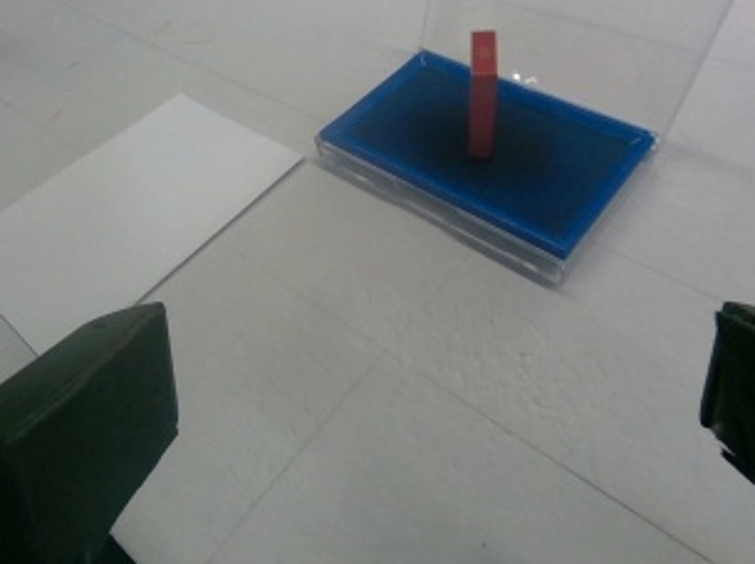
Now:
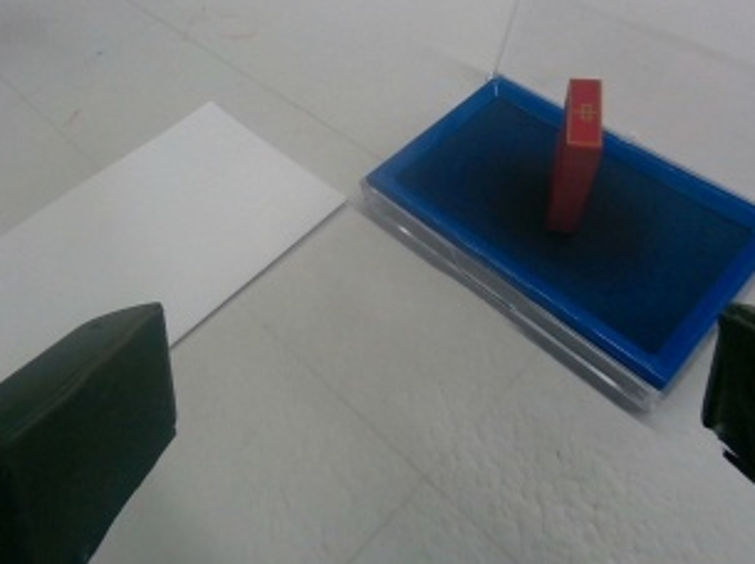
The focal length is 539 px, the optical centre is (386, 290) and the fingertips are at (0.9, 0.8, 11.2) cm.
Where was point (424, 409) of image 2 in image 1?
[380, 302]
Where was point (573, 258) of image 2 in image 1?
[490, 175]
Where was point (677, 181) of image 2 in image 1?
[566, 113]
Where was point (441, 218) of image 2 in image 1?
[384, 157]
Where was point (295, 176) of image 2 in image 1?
[259, 143]
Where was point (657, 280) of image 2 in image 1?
[557, 184]
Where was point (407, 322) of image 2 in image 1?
[362, 242]
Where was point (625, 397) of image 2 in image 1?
[541, 275]
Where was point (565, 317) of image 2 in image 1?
[488, 218]
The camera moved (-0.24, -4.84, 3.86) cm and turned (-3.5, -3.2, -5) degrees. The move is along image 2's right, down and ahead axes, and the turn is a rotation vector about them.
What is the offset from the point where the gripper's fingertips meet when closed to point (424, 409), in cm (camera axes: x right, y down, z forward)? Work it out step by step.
Match in image 1: (380, 302)
Lens distortion: small
With the camera's turn undone = (380, 302) rotated by (3.5, 3.2, 5) degrees = (411, 270)
Disparity in y = 270 - 409 = -139 px
Pixels from centre = 270 - 290 = -20 px
Depth = (focal length * move down - pixels from centre * move ahead) / disparity = (539 * (-4.84) - (-20) * 3.86) / (-139) = (-2608.76 - (-77.2)) / (-139) = -2531.56 / (-139) = 18.2 cm
Right of the camera = (x - centre x) * depth / focal length = (424 - 386) * 18.2 / 539 = 1.3 cm
Down from the camera = (y - centre y) * depth / focal length = (409 - 290) * 18.2 / 539 = 4.0 cm
Offset = (right, down, depth) - fingertips = (1.3, 4.0, 18.2) - (0.9, 0.8, 11.2) = (0.4, 3.2, 7.0) cm
Between the fingers? no
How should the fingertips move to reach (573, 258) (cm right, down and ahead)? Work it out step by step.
Match in image 1: (490, 175)
Lens distortion: small
With the camera's turn undone = (490, 175) rotated by (3.5, 3.2, 5) degrees = (535, 150)
Disparity in y = 150 - 258 = -108 px
Pixels from centre = 150 - 290 = -140 px
Depth = (focal length * move down - pixels from centre * move ahead) / disparity = (539 * (-4.84) - (-140) * 3.86) / (-108) = (-2608.76 - (-540.4)) / (-108) = -2068.36 / (-108) = 19.2 cm
Right of the camera = (x - centre x) * depth / focal length = (573 - 386) * 19.2 / 539 = 6.7 cm
Down from the camera = (y - centre y) * depth / focal length = (258 - 290) * 19.2 / 539 = -1.1 cm
Offset = (right, down, depth) - fingertips = (6.7, -1.1, 19.2) - (0.9, 0.8, 11.2) = (5.8, -1.9, 8.0) cm
Between the fingers? no
